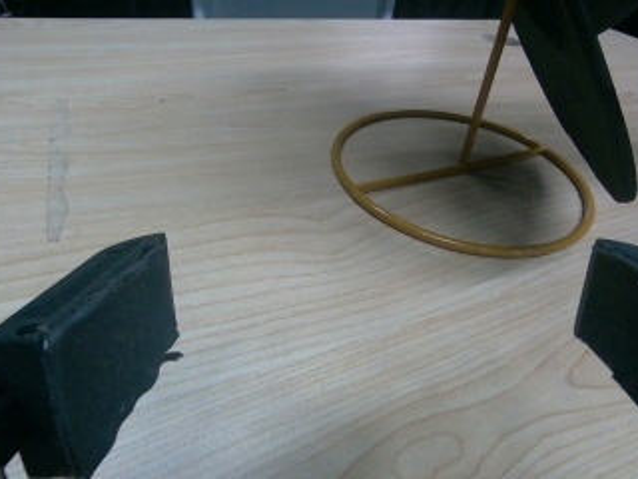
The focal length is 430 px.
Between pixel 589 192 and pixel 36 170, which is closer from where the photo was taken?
pixel 36 170

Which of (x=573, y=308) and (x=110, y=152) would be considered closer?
(x=573, y=308)

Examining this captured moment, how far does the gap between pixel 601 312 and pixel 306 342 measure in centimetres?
10.6

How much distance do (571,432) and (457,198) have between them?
0.136 meters

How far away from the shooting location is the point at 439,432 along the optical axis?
0.140 metres

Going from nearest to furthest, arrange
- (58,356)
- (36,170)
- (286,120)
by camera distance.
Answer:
1. (58,356)
2. (36,170)
3. (286,120)

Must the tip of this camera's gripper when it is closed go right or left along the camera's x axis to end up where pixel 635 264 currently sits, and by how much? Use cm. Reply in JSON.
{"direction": "right", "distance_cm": 3.9}

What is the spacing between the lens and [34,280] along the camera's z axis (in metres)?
0.177

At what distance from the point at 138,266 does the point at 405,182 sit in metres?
0.196

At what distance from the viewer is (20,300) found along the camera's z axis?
6.62 inches

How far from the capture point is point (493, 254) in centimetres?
20.8

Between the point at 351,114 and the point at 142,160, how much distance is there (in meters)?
0.150

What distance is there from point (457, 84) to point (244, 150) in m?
0.226

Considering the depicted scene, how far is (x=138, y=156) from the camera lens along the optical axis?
0.825ft

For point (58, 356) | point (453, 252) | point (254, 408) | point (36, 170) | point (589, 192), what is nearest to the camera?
point (58, 356)

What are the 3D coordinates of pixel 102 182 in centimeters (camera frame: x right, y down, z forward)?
(-11.3, -3.0, 23.0)

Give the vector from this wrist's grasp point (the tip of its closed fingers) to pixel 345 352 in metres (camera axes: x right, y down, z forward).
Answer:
(-0.004, 0.034, 0.048)

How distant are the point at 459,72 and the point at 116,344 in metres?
0.419

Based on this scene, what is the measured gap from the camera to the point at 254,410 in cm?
14.2

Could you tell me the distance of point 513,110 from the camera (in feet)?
1.155

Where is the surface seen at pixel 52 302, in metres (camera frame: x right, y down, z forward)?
(-0.040, 0.009, 0.066)

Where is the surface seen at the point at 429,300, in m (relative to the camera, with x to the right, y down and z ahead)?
(0.048, 0.026, 0.184)

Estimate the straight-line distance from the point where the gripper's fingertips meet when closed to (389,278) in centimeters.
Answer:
8.2

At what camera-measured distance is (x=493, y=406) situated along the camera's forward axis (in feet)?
0.486

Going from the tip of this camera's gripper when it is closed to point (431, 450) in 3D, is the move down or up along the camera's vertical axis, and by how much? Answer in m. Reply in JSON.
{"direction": "down", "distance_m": 0.059}

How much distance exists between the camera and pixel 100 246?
0.194 metres

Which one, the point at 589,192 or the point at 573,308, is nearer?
the point at 573,308
